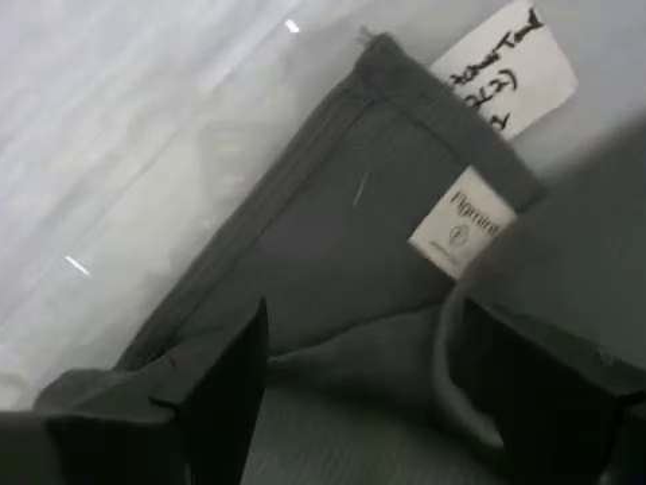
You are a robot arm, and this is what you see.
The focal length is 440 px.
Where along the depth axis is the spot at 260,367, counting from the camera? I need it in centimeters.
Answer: 9.8
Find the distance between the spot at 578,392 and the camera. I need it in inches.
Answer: 2.5
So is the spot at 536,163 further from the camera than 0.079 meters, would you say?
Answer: Yes.
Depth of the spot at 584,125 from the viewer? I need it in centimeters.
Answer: 14.6
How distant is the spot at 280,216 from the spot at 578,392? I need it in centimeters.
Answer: 10.1
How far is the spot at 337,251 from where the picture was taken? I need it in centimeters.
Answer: 14.9
